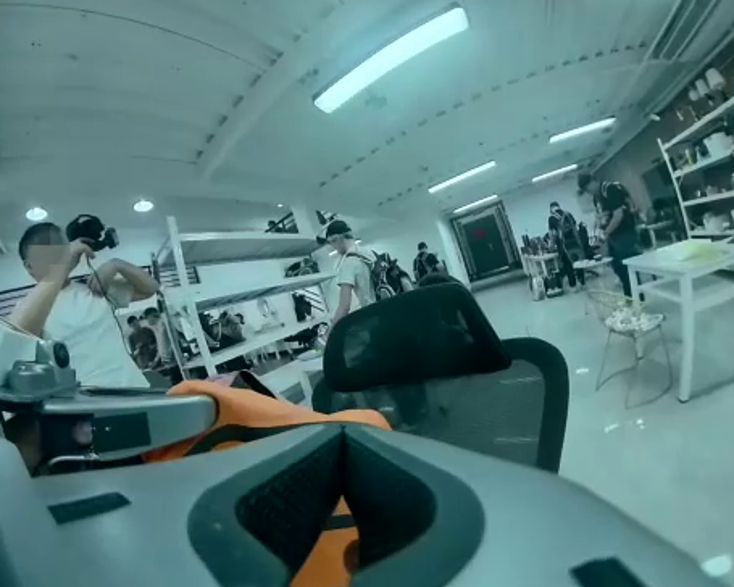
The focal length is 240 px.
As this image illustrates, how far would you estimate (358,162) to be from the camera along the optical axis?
11.245 feet

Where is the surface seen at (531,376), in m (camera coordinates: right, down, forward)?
(0.303, 0.147, 0.393)

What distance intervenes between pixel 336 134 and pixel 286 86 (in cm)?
124.9

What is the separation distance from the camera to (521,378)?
40.2cm

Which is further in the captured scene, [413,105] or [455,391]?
[413,105]

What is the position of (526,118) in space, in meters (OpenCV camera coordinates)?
(2.545, -2.729, 3.063)

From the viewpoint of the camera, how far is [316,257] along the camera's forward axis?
331.0 cm

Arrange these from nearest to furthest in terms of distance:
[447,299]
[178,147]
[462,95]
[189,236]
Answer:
[447,299] → [189,236] → [178,147] → [462,95]

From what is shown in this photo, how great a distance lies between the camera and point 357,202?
4.830 m

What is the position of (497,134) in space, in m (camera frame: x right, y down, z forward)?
(2.216, -2.638, 3.494)

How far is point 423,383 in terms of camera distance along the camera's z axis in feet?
1.606

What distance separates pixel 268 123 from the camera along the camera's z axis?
2040 mm

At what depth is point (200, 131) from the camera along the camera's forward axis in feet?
5.678

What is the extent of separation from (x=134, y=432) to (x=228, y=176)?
10.727 feet

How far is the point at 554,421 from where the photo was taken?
0.349 m

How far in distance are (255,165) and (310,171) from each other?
33.95 inches

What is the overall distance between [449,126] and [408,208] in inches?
87.71

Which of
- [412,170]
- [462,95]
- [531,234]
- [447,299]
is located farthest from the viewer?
[531,234]

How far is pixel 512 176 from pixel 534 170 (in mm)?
551

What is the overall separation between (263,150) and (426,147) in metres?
2.439

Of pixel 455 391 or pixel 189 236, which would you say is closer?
pixel 455 391

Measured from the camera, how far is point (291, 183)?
11.073 feet

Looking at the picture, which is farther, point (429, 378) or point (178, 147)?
point (178, 147)
